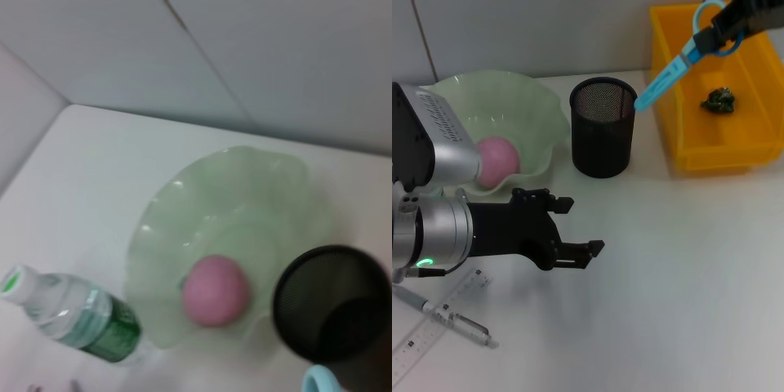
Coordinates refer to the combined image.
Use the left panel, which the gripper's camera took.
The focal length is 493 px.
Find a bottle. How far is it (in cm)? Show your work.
Pixel: (76, 318)
Endpoints: (57, 341), (83, 278)
Size in the image = √((83 − 57)² + (341 − 278)²) = 68 px
Physical size ≈ 6.0 cm
Distance from the camera = focal length × physical size / size in the image = 493 × 6.0 / 68 = 43.5 cm
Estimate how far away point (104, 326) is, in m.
0.46
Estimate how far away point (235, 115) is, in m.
0.61
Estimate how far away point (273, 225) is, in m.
0.51
